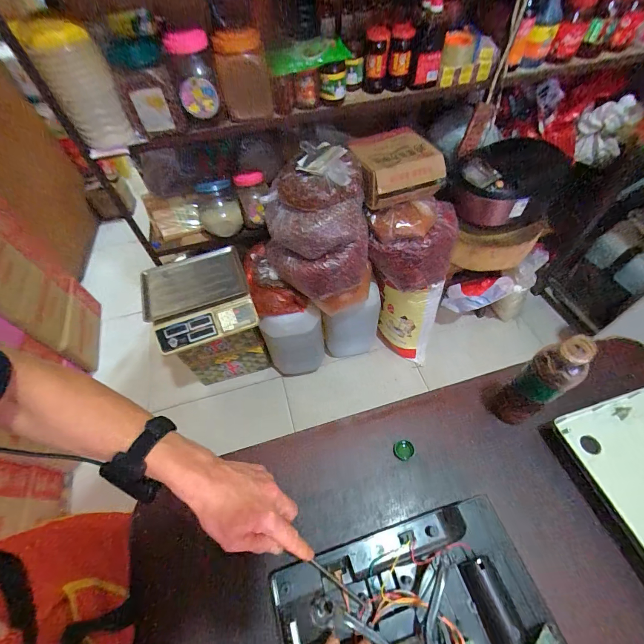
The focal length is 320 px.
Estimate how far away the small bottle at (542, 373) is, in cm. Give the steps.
Edge pixels: (491, 412), (596, 343)
Physical size: about 18.6 cm
Size in pixels = sqrt((596 - 491)^2 + (412 - 343)^2) = 126 px
Depth = focal length * physical size / size in pixels = 320 * 18.6 / 126 = 47.2 cm
